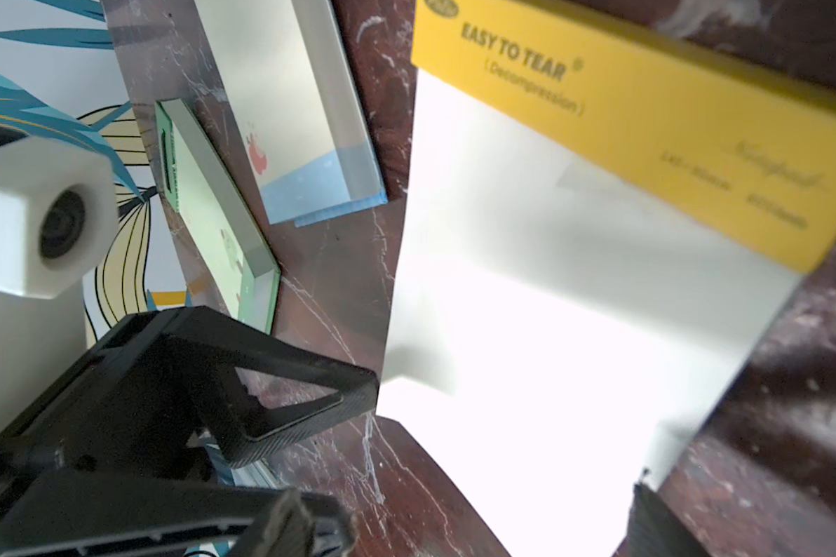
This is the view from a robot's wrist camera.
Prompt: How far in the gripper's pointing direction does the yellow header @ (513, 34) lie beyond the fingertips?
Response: 3.6cm

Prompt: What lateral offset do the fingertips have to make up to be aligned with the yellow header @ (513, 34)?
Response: 0.9cm to the right

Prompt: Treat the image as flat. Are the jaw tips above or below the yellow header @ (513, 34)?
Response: below

